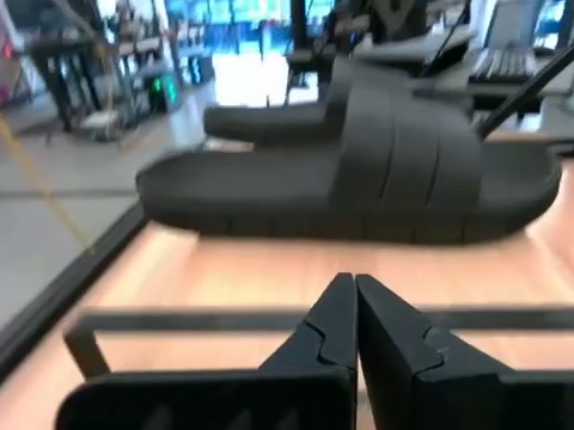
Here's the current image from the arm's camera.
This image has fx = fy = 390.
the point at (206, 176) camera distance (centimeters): 25.9
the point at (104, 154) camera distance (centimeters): 383.9
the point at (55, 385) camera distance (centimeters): 34.3
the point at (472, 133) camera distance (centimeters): 21.2
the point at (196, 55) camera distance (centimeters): 509.7
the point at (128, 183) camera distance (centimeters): 317.3
